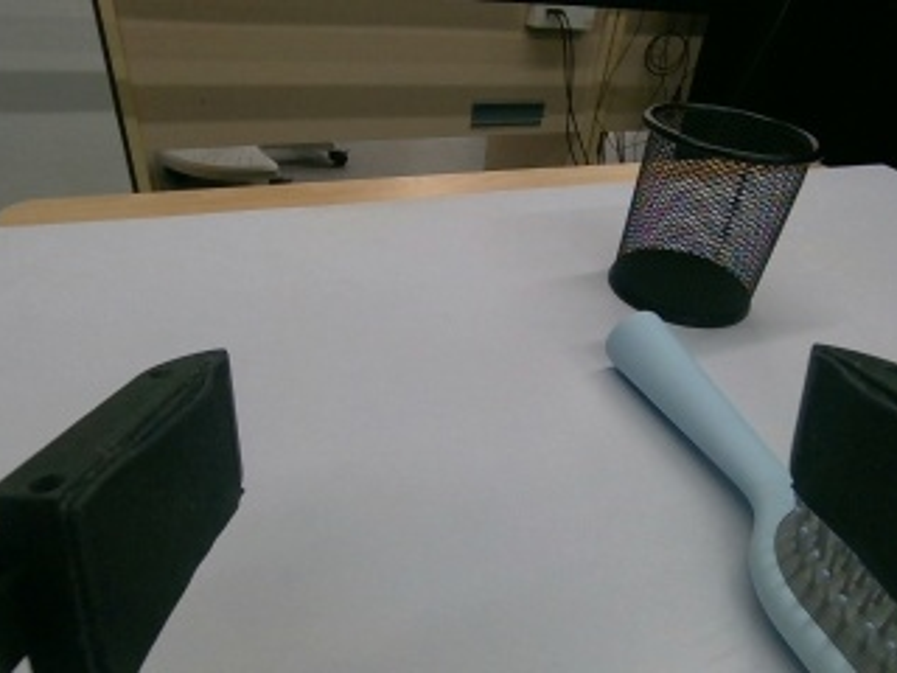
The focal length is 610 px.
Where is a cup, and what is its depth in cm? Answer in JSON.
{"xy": [713, 211], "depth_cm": 29.8}
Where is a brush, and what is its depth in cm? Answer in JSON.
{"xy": [713, 422], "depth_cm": 24.0}
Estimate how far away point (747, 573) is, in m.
0.205
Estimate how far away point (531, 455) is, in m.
0.242
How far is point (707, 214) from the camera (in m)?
0.299
